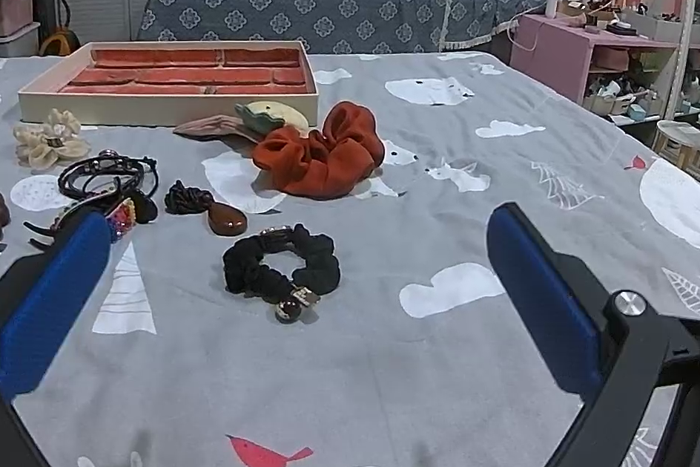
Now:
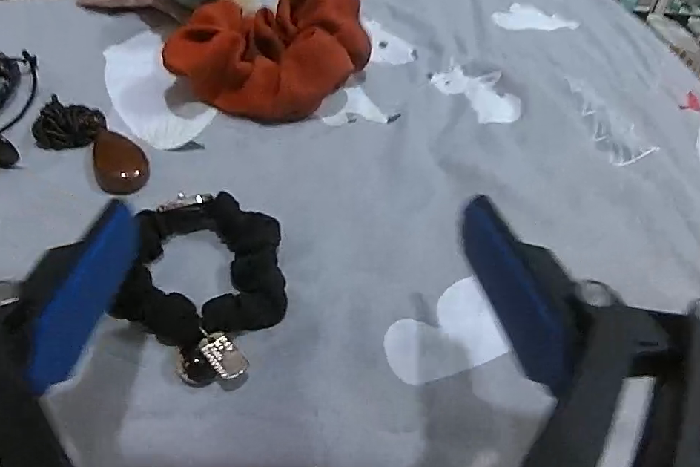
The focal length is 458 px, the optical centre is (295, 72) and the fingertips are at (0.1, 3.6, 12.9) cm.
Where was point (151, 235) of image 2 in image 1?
[257, 248]
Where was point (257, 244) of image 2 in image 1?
[321, 249]
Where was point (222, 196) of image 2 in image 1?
[297, 227]
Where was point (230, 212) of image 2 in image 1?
[303, 236]
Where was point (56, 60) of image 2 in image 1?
[170, 164]
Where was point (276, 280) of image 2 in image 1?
[333, 263]
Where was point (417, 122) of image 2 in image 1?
[419, 195]
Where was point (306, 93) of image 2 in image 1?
[344, 178]
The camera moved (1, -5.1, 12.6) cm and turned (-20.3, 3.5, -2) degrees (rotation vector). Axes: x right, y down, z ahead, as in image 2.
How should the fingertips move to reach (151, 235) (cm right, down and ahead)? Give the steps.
Match in image 1: (257, 248)
Lens distortion: large, but it has little effect on this depth
With the camera's turn undone = (257, 248) rotated by (20.3, -3.5, 2) degrees = (229, 77)
Disparity in y = 77 − 235 = -158 px
Pixels from centre = 77 − 72 = 5 px
Depth = (focal length × move down − pixels from centre × move ahead) ÷ disparity = (458 × (-5.1) − 5 × 12.6) ÷ (-158) = (-2335.8 − 63) ÷ (-158) = -2398.8 ÷ (-158) = 15.2 cm
Right of the camera ≈ -5.2 cm
Down from the camera ≈ 5.9 cm
From the fingertips = (right, down, depth) − fingertips = (-5.2, 5.9, 15.2) − (0.1, 3.6, 12.9) = (-5.3, 2.3, 2.3) cm
Would the fingertips close on that exact spot? no
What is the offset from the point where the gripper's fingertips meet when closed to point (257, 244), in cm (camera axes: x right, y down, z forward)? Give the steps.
Match in image 1: (321, 249)
Lens distortion: small
With the camera's turn undone = (321, 249) rotated by (20.3, -3.5, 2) degrees = (289, 79)
Disparity in y = 79 − 244 = -165 px
Pixels from centre = 79 − 72 = 7 px
Depth = (focal length × move down − pixels from centre × move ahead) ÷ disparity = (458 × (-5.1) − 7 × 12.6) ÷ (-165) = (-2335.8 − 88.2) ÷ (-165) = -2424 ÷ (-165) = 14.7 cm
Right of the camera ≈ -1.3 cm
Down from the camera ≈ 5.8 cm
From the fingertips = (right, down, depth) − fingertips = (-1.3, 5.8, 14.7) − (0.1, 3.6, 12.9) = (-1.4, 2.2, 1.8) cm
Would the fingertips close on that exact spot? no
